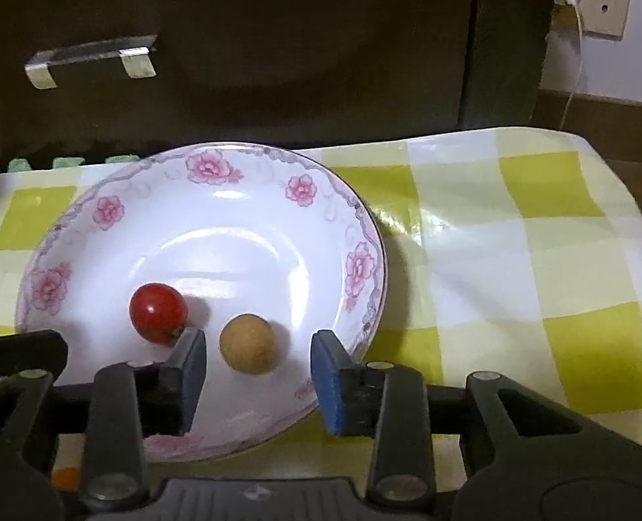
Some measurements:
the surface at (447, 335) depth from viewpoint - 23.1 centimeters.
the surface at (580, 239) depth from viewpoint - 24.6 centimeters.
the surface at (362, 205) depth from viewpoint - 23.9 centimeters.
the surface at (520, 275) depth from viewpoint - 24.3 centimeters.
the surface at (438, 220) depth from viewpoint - 26.7 centimeters.
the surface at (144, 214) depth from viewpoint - 27.2 centimeters.
